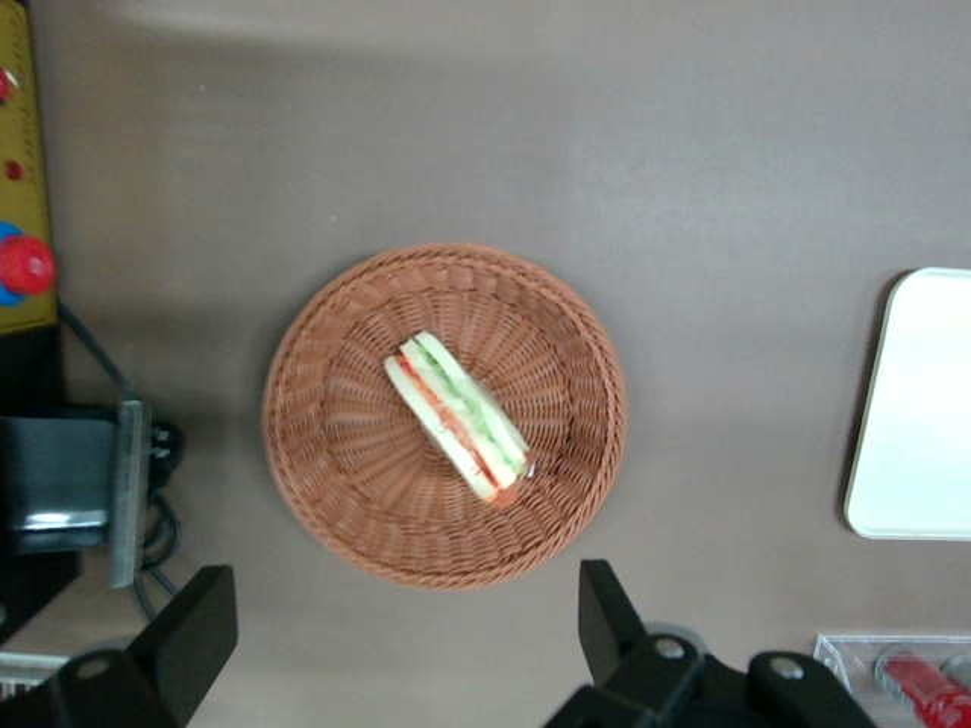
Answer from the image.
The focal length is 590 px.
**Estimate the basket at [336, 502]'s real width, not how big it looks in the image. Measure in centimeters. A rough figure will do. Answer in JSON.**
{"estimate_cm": 29}

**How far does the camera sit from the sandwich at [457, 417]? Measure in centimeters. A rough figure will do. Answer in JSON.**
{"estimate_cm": 44}

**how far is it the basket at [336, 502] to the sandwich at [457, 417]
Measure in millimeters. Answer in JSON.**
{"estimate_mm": 153}

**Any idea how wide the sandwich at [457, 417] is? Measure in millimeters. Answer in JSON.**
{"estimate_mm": 52}

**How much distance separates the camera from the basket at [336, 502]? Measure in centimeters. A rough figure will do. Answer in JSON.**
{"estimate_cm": 51}

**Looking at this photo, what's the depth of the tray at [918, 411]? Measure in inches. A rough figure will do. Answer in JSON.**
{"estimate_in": 22}

